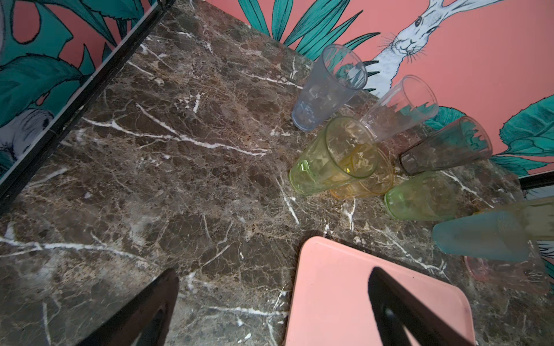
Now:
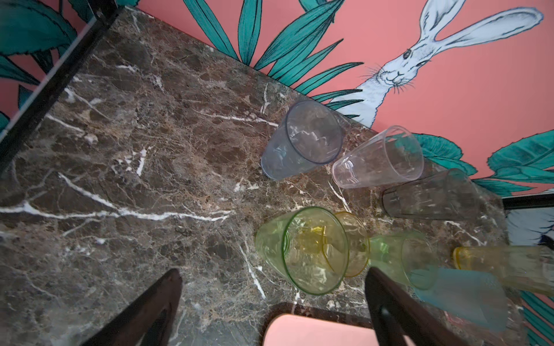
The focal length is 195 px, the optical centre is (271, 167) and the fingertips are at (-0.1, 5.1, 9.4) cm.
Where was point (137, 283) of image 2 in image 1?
[195, 193]
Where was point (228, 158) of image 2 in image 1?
[265, 109]
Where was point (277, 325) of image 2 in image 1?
[310, 245]
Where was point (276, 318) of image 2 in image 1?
[308, 239]
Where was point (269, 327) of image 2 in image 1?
[302, 246]
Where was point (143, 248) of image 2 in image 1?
[199, 167]
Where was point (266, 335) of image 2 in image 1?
[300, 253]
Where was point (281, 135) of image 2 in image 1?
[318, 70]
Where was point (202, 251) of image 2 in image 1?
[245, 177]
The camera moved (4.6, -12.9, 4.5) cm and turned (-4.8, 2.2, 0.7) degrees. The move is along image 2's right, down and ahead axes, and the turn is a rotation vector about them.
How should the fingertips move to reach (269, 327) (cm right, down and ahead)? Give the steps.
Match in image 1: (302, 246)
Lens distortion: small
With the camera's turn undone = (302, 246) rotated by (4.8, -2.2, -0.7) degrees = (294, 227)
Parallax in y = 227 - 327 = -100 px
Pixels from centre = 227 - 167 = 60 px
Depth = (focal length * move down - pixels from centre * move ahead) / parallax = (195 * (-12.9) - 60 * 4.5) / (-100) = (-2515.5 - 270) / (-100) = -2785.5 / (-100) = 27.9 cm
Right of the camera: about -0.3 cm
Down from the camera: about 21.5 cm
Offset = (right, down, depth) - fingertips = (-0.3, 21.5, 27.9) - (-0.1, 5.1, 9.4) = (-0.2, 16.4, 18.5) cm
Is that point where the fingertips would close? no
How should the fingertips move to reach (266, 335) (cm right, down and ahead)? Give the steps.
Match in image 1: (300, 253)
Lens distortion: small
With the camera's turn undone = (300, 253) rotated by (4.8, -2.2, -0.7) degrees = (292, 233)
Parallax in y = 233 - 335 = -102 px
Pixels from centre = 233 - 167 = 66 px
Depth = (focal length * move down - pixels from centre * move ahead) / parallax = (195 * (-12.9) - 66 * 4.5) / (-102) = (-2515.5 - 297) / (-102) = -2812.5 / (-102) = 27.6 cm
Right of the camera: about -0.6 cm
Down from the camera: about 22.3 cm
Offset = (right, down, depth) - fingertips = (-0.6, 22.3, 27.6) - (-0.1, 5.1, 9.4) = (-0.5, 17.2, 18.2) cm
Is that point where the fingertips would close? no
